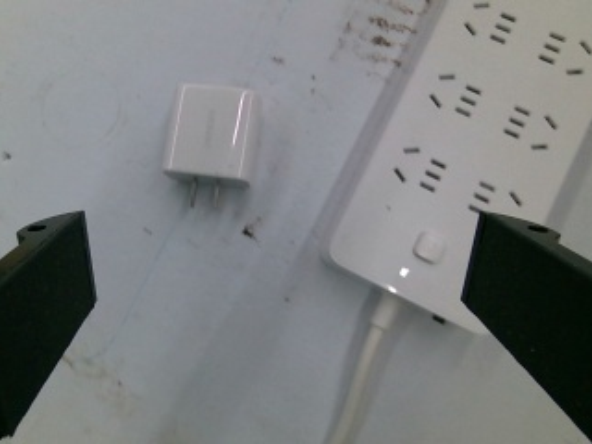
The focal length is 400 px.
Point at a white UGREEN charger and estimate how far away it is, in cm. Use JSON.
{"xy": [213, 130], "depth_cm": 20.7}
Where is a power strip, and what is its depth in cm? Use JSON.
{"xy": [478, 141], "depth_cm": 19.3}
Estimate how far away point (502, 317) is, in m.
0.089
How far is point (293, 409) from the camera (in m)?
0.212
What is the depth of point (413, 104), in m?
0.198
